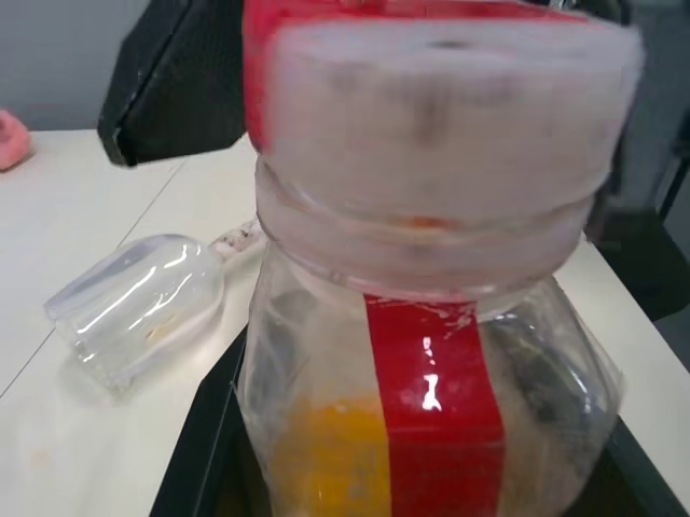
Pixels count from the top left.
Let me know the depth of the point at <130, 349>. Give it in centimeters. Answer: Approximately 23.0 centimeters
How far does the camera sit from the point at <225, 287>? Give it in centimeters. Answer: Approximately 30.3 centimeters
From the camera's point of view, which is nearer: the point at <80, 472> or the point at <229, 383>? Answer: The point at <229, 383>
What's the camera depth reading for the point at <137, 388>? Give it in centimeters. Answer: Approximately 24.6 centimeters
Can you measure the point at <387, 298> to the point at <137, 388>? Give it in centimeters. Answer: Approximately 23.7 centimeters
